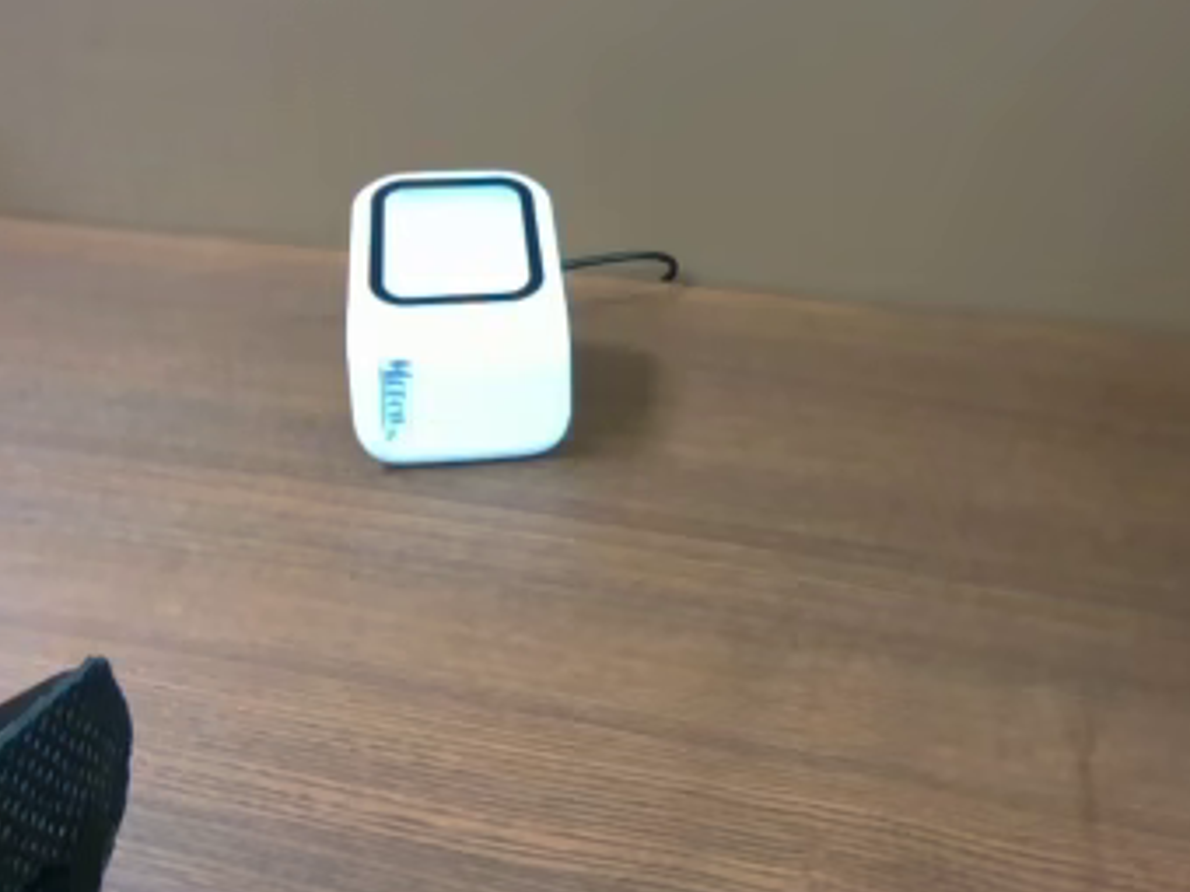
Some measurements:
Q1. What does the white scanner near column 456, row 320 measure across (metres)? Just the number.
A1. 0.087

